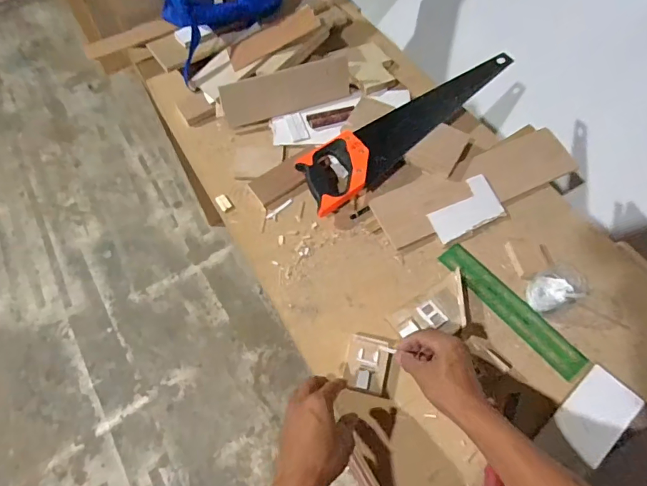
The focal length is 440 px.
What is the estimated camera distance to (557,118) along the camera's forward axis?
4.045 feet

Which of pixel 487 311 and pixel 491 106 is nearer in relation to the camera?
pixel 487 311

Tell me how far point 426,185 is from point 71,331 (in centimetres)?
141.5

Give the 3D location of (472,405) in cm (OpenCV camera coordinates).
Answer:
(16.3, 17.8, 48.2)

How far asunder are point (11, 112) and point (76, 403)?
1.495 metres

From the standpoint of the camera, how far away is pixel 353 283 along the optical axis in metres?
0.735

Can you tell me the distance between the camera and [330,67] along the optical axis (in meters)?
0.896

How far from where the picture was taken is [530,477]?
41.0cm

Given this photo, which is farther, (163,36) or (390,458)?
(163,36)

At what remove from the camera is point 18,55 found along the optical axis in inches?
91.66

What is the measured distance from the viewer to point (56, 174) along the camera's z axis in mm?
1926

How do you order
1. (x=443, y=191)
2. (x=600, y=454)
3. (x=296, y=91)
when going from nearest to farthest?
(x=600, y=454) < (x=443, y=191) < (x=296, y=91)

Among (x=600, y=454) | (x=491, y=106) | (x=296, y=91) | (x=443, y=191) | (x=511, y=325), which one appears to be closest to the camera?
(x=600, y=454)

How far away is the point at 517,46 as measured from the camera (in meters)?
1.254

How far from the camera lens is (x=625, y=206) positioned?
3.704ft

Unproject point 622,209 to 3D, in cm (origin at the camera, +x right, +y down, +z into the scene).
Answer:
(76.2, -8.5, 112.2)

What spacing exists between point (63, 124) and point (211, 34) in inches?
58.42

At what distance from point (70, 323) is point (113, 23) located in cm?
109.9

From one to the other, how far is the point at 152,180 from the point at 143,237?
0.291 metres

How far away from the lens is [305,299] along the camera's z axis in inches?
28.26

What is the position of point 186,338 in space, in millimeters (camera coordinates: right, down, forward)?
(-487, 338, 1561)

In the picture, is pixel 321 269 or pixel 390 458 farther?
pixel 321 269

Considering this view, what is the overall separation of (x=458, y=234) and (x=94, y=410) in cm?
133.3
